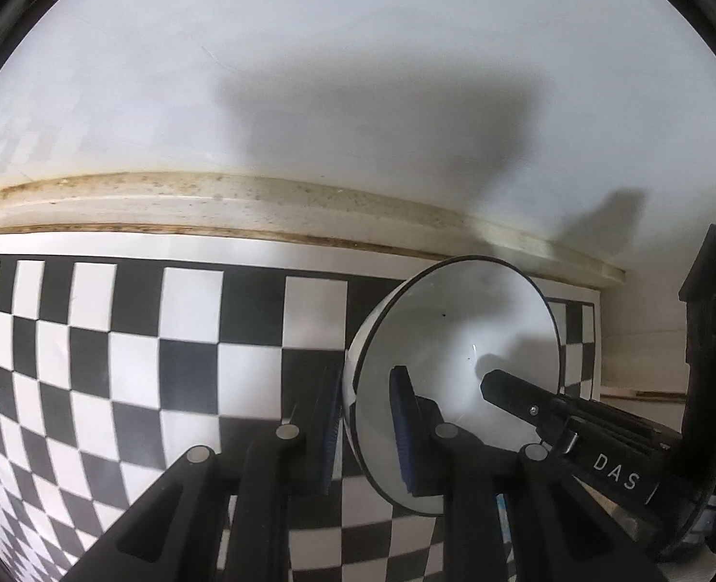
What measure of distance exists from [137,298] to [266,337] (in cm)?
7.8

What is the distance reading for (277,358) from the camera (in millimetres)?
150

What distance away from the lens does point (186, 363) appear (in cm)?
13.3

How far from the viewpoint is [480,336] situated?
0.164 m

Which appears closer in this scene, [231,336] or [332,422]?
[332,422]

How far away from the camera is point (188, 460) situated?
60mm

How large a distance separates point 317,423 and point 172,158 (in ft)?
0.428

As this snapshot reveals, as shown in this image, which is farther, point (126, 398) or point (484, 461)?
point (126, 398)

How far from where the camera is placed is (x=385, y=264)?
179mm

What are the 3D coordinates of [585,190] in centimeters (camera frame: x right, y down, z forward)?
(11.7, -5.2, 11.2)

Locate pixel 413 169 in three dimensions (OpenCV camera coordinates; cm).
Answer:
(2.5, -5.5, 12.3)

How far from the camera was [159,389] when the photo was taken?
12.5 centimetres

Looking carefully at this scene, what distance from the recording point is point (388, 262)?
7.10 inches

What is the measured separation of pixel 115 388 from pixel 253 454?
4.67 inches

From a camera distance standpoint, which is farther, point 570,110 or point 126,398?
point 126,398

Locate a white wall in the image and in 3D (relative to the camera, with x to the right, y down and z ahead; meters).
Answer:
(361,90), at (0.001, -0.064, 0.078)

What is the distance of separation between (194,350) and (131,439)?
7.0 centimetres

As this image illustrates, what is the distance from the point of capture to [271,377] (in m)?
0.148
